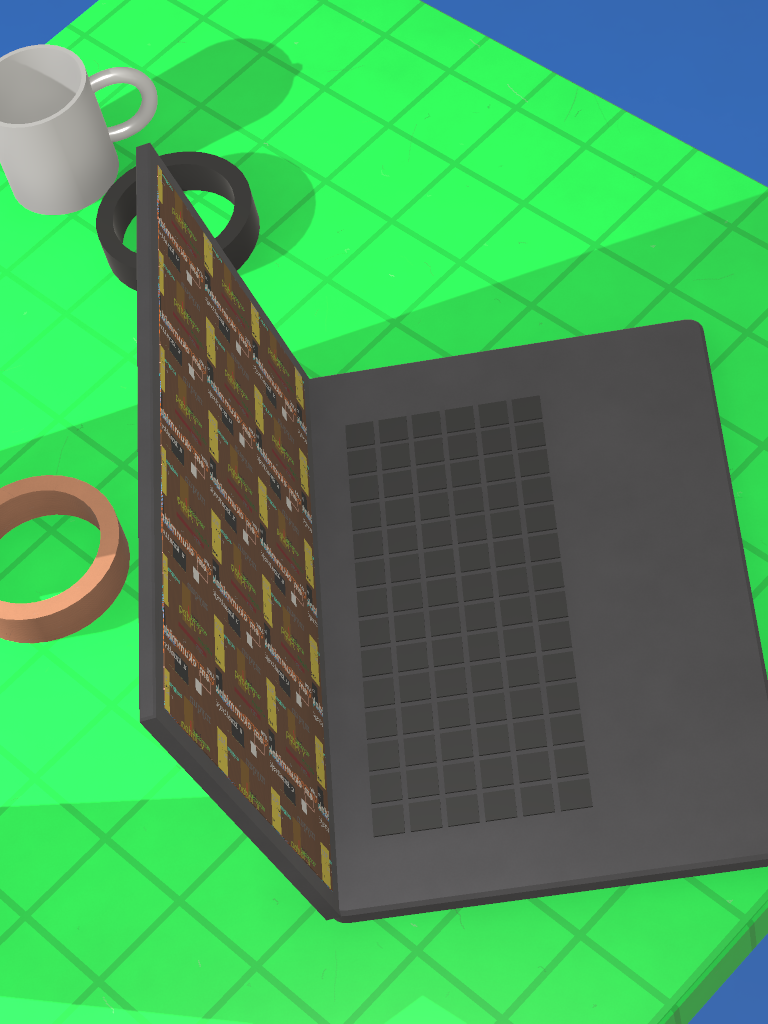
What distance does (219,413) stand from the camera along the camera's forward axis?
1.250 metres

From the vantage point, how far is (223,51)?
1.608 m

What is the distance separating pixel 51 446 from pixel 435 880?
380mm

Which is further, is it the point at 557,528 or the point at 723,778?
the point at 557,528

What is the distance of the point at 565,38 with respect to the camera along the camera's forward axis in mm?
2514

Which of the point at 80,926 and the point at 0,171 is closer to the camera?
the point at 80,926

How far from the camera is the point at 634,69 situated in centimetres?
247.2

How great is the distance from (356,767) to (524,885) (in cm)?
11.2

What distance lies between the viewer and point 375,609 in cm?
132.0

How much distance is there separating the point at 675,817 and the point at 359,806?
0.160 metres

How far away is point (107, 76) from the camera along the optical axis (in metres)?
1.512

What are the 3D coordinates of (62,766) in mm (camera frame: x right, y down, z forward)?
(-171, 135, 1311)

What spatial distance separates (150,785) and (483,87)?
0.516 meters

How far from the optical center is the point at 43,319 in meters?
1.499

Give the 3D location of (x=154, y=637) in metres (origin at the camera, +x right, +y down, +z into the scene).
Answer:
(-0.101, 0.055, 1.084)

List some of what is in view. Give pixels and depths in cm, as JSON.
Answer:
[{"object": "laptop", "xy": [441, 600], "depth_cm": 131.6}]

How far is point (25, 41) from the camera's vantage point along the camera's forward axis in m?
2.648
